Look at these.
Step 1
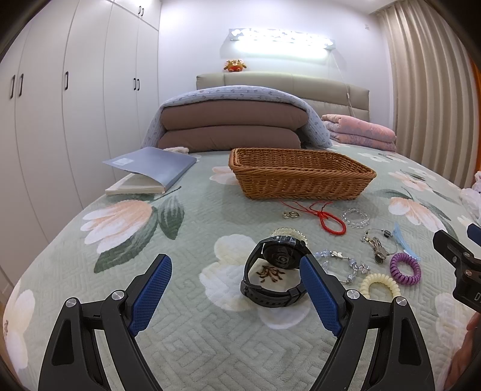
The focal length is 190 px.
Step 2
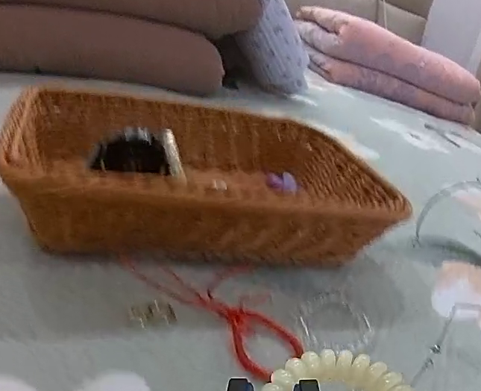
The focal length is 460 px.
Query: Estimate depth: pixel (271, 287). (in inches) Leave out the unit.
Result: 11.9
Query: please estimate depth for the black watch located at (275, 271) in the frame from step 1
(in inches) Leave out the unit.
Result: 7.3
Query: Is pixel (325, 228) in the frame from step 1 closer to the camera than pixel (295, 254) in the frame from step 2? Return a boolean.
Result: True
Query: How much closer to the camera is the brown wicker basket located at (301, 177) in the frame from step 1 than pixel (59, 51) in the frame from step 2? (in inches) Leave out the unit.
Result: 13.9
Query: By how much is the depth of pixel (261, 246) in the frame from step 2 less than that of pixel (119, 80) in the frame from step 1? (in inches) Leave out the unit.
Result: 29.2
